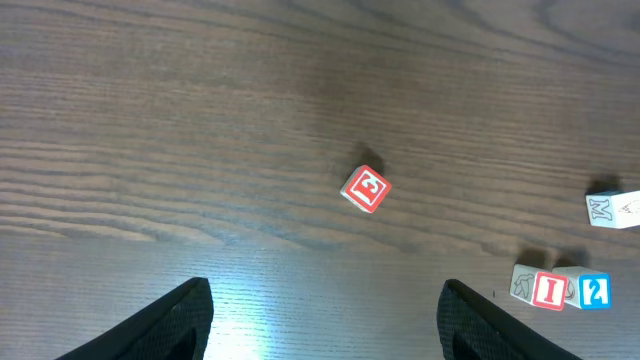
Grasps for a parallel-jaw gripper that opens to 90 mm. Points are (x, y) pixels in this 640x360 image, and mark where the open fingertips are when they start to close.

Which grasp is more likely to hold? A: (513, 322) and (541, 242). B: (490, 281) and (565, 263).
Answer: A

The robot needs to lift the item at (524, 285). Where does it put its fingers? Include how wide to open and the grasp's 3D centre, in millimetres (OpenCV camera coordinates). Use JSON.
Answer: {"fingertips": [[518, 311], [542, 256]], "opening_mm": 57, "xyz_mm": [196, 97, 303]}

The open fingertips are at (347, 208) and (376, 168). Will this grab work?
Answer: Yes

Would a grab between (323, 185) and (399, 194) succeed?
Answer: Yes

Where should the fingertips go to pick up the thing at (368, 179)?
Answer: [[339, 171], [385, 206]]

